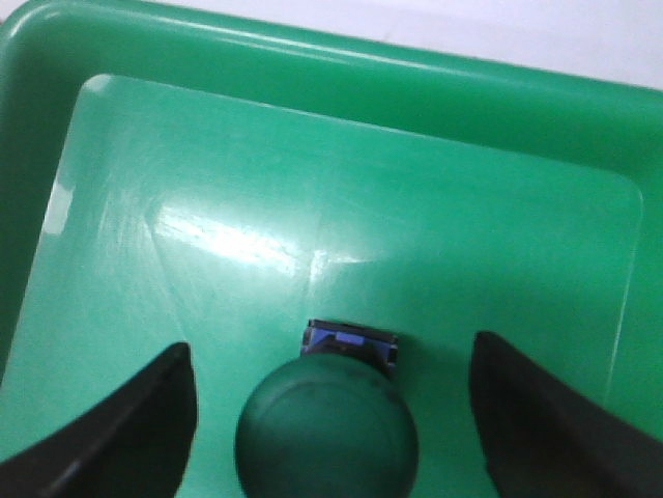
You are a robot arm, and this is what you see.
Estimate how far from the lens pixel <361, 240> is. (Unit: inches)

about 7.1in

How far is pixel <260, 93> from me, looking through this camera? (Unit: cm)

about 18.6cm

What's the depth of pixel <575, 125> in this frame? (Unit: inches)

about 6.4in

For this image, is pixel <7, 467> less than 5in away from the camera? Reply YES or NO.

YES

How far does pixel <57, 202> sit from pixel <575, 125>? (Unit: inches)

about 7.3in

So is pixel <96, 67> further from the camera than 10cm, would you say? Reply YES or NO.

YES

